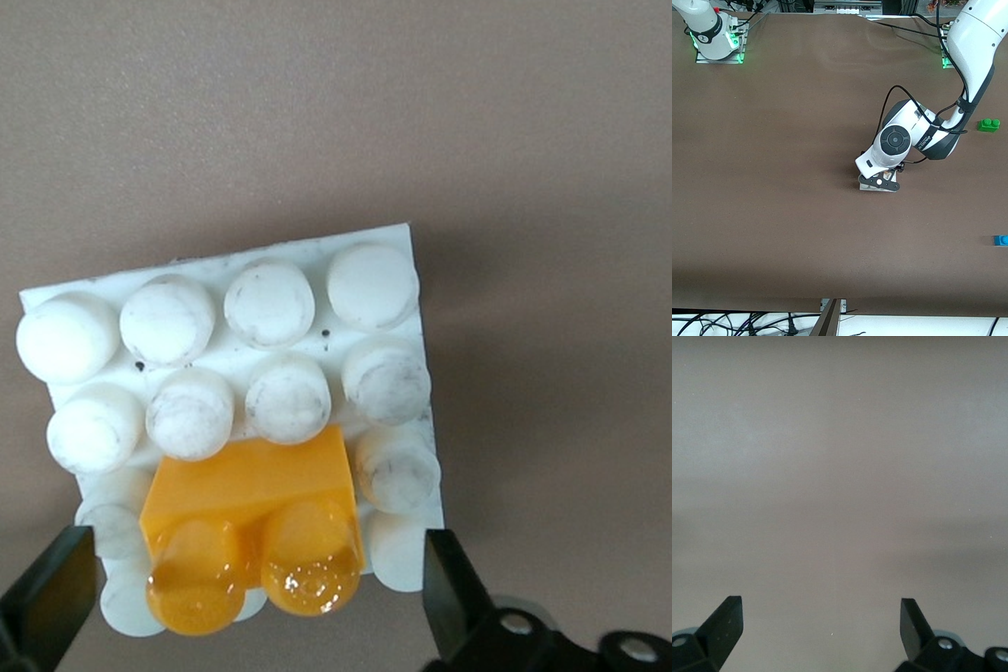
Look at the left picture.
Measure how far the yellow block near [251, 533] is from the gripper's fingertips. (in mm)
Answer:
7
